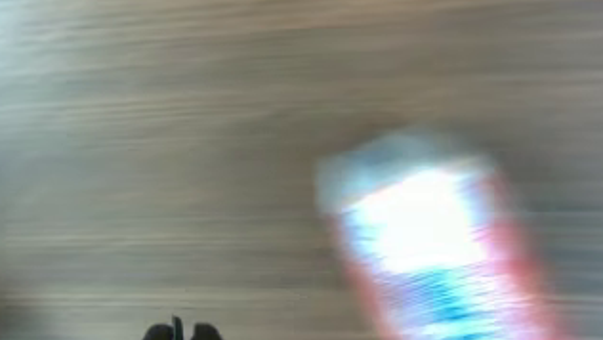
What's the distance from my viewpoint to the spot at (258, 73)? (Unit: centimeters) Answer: 18.1 cm
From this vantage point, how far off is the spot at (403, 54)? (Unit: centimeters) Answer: 18.0 cm
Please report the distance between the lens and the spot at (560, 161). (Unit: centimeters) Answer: 18.6 cm
